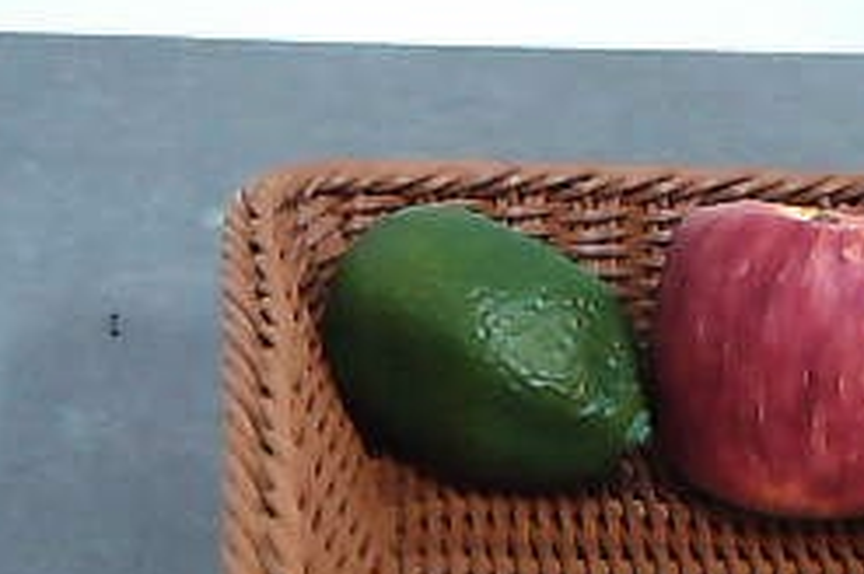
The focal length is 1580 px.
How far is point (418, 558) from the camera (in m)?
0.353
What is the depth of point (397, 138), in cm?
61.4
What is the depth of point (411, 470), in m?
0.380
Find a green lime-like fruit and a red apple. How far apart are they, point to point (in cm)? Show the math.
Green lime-like fruit: pixel (480, 351), depth ≈ 35.1 cm
Red apple: pixel (816, 327), depth ≈ 33.2 cm
Gap in the image plane ≈ 6.9 cm
Depth gap = 35.1 − 33.2 = 1.9 cm
Total distance = √(gap in the image plane² + depth gap²) = √(6.9² + 1.9²) = 7.2 cm
